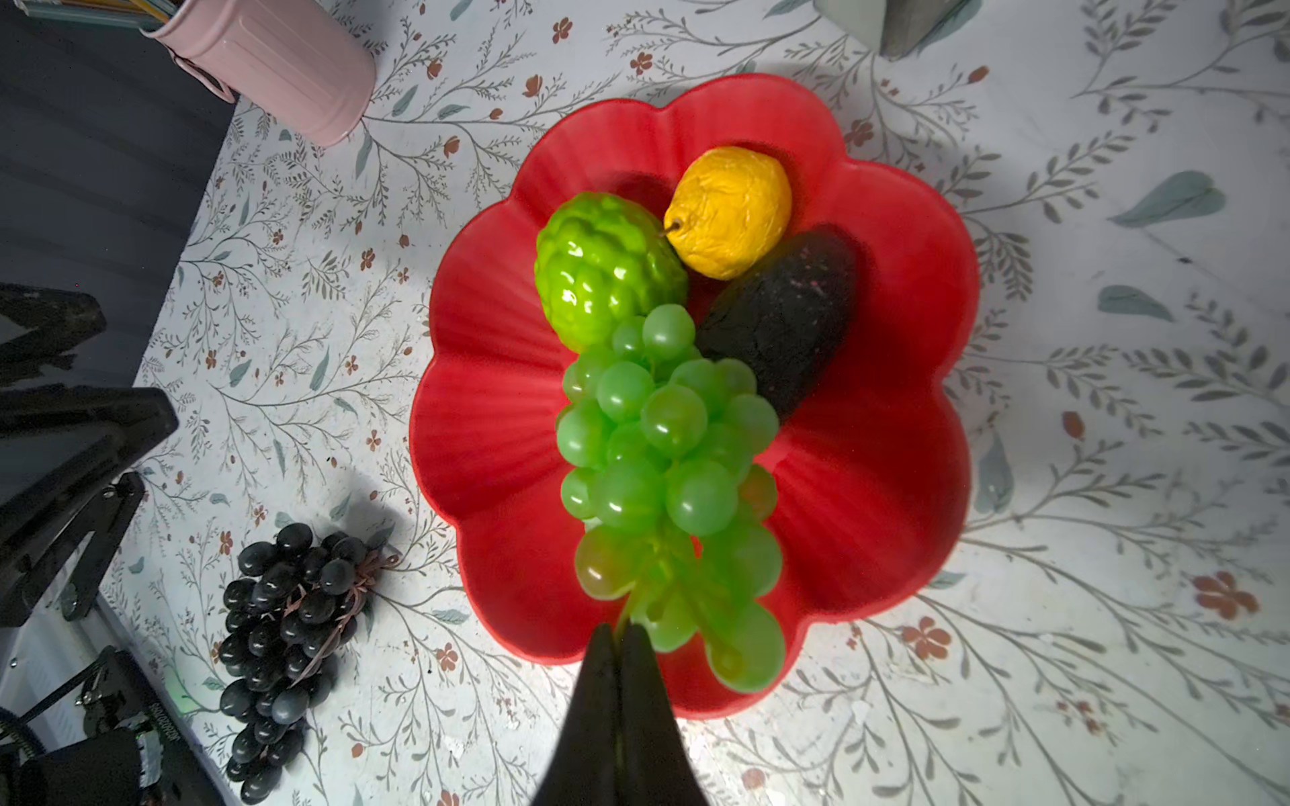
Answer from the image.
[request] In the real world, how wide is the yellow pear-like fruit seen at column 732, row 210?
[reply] 4.8 cm
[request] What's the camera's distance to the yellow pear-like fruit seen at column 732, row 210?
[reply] 18.0 cm
